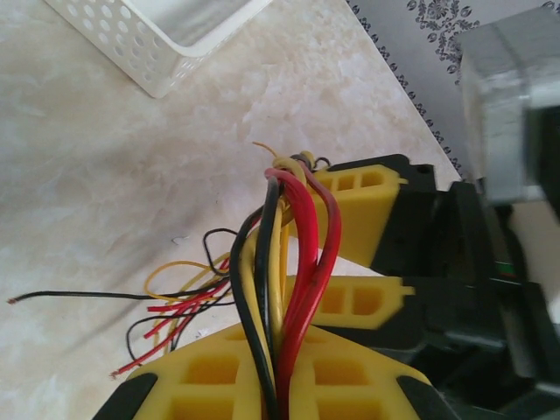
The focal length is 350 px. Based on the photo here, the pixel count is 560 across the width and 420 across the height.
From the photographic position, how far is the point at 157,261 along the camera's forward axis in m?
0.28

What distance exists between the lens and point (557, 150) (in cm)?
7.6

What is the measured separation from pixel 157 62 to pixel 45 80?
0.09 meters

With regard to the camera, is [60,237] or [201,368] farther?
[60,237]

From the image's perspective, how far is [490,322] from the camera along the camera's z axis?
97 mm

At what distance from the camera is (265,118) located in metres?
0.38

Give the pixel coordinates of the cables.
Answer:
(306, 236)

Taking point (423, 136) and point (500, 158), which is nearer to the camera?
point (500, 158)

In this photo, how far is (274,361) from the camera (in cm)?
6.9

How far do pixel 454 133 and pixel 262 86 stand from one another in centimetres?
39.3

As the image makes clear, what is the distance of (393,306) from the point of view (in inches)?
4.17

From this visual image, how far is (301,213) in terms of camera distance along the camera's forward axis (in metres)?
0.08

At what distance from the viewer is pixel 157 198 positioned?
0.29m

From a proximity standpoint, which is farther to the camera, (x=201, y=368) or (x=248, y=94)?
(x=248, y=94)

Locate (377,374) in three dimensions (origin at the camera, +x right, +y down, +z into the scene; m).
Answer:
(0.020, 0.032, 0.067)

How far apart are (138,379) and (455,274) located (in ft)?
0.36

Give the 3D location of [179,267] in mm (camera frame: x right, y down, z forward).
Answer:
(-78, 45, 286)

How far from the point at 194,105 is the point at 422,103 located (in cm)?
44.6
